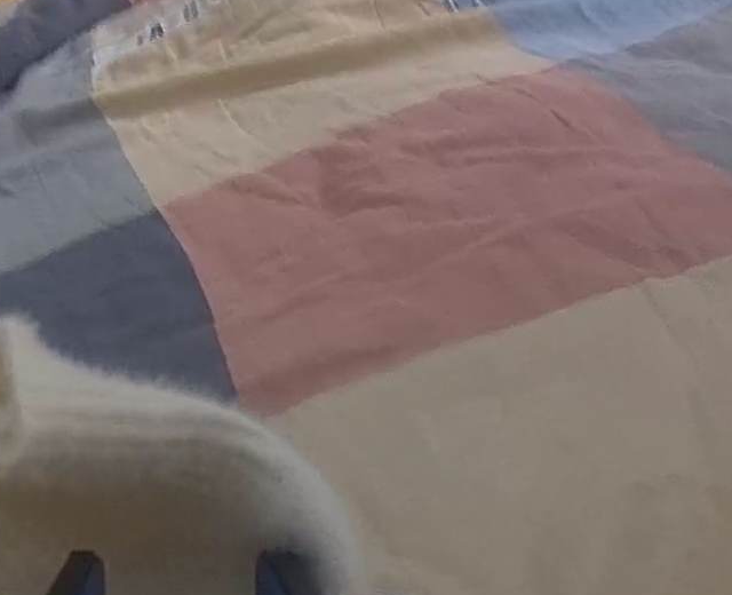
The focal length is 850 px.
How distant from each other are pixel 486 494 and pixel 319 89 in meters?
0.32

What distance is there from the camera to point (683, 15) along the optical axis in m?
0.51

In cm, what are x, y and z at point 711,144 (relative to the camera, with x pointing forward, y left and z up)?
(40.0, -17.8, 7.8)

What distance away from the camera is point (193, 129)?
1.629 ft

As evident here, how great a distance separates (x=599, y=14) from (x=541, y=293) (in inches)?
11.31

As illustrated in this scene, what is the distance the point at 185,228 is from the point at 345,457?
19.0cm

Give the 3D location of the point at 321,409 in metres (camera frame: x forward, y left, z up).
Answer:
(0.290, 0.015, -0.038)

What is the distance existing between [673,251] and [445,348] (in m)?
0.11

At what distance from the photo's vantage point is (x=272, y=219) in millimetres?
405

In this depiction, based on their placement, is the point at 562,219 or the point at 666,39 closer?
the point at 562,219

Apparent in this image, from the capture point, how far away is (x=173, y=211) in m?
0.43

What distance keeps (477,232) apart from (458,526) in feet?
0.51

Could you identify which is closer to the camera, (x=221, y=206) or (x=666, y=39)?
(x=221, y=206)

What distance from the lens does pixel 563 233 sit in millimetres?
353

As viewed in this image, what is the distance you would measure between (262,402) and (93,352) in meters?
0.09

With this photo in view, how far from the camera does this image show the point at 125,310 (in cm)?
36.8

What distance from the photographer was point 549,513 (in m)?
0.24

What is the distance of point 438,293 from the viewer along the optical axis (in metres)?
0.33

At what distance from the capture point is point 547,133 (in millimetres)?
421

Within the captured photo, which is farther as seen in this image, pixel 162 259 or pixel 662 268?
pixel 162 259

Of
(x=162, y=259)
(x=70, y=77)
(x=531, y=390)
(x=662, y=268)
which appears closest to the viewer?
(x=531, y=390)

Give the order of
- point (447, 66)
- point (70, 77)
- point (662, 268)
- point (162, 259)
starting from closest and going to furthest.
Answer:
point (662, 268)
point (162, 259)
point (447, 66)
point (70, 77)

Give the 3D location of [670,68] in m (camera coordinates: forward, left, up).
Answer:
(0.468, -0.185, 0.136)
